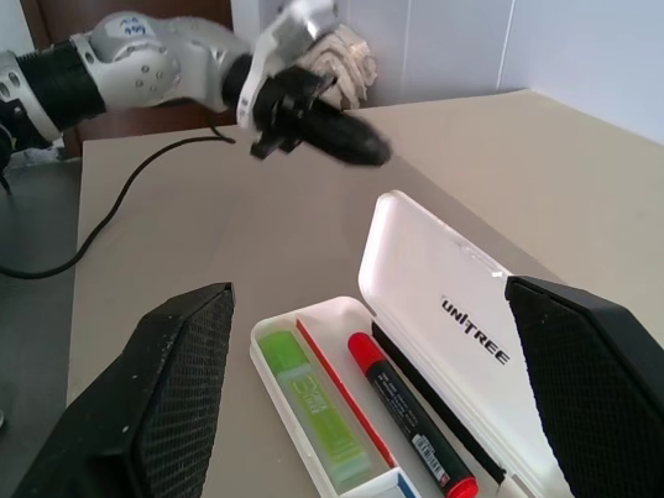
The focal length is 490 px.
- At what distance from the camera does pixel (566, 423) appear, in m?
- 0.078 m.
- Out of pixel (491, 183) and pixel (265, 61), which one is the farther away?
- Pixel (491, 183).
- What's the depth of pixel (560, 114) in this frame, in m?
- 0.834 m.
